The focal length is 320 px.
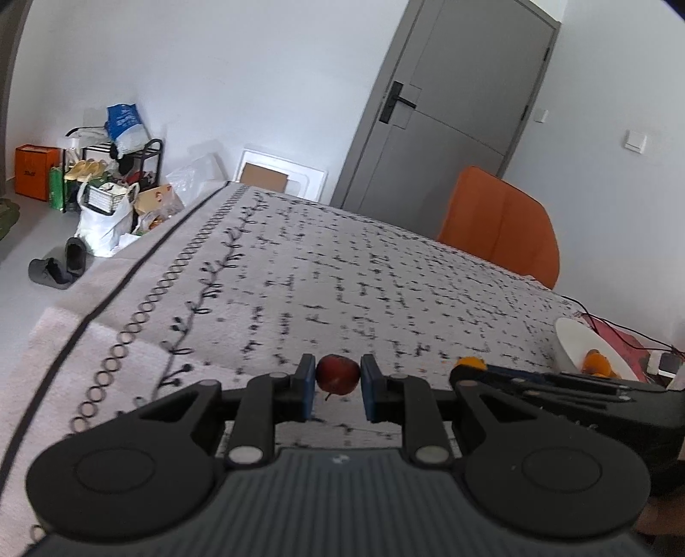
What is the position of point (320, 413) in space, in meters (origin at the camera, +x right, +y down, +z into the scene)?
(-0.011, 0.074, 0.174)

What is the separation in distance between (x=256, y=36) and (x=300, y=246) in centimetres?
153.3

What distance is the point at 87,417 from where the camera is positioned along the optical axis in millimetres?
112

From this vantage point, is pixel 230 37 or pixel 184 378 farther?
pixel 230 37

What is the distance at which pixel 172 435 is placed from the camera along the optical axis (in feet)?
0.199

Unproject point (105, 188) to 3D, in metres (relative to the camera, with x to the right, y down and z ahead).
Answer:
(-1.121, -0.467, 1.167)

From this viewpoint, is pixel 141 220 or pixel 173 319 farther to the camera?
pixel 141 220

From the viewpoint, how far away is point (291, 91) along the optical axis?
1.378 m

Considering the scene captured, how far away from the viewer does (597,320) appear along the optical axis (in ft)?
1.923

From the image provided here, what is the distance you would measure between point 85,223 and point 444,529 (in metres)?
1.736

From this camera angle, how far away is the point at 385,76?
1.340 metres

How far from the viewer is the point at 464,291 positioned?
15.42 inches

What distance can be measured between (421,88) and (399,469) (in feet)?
5.697

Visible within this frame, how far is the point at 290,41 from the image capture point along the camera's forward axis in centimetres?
122.9

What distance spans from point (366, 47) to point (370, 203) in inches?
33.99

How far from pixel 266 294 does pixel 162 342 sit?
96 millimetres

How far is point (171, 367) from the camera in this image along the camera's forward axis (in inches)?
6.32

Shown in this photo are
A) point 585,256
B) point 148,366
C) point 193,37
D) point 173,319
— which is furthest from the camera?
point 193,37

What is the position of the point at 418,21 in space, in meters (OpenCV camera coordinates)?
(0.399, -1.347, 1.163)

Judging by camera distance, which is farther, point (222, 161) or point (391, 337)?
point (222, 161)

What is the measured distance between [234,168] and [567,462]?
1779mm

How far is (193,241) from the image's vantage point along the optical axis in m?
0.274

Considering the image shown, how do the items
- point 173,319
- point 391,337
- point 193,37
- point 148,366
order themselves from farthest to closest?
point 193,37 → point 391,337 → point 173,319 → point 148,366
